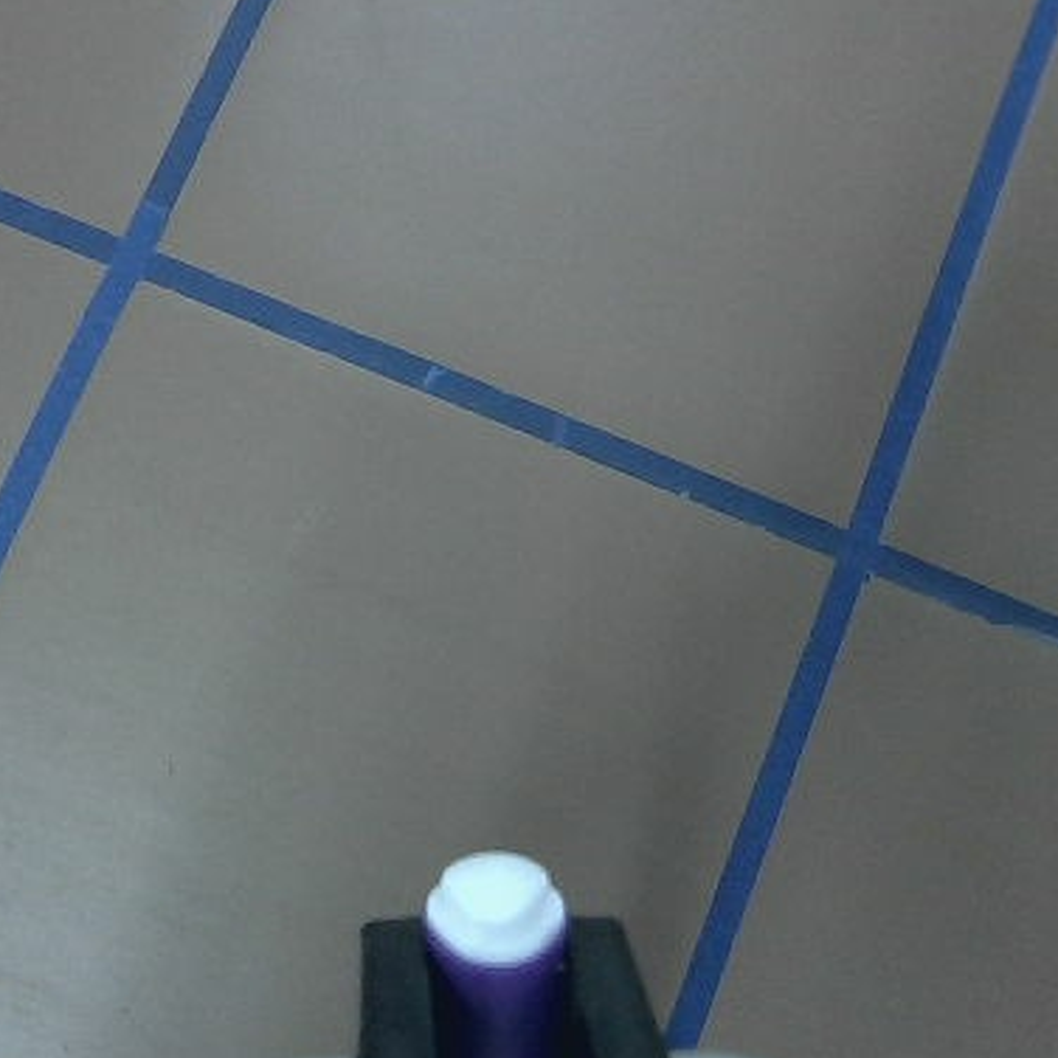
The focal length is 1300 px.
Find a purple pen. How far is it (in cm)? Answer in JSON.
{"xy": [491, 910], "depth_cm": 14.3}
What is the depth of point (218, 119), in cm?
41.4
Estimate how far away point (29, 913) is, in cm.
37.3
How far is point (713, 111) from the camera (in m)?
0.422
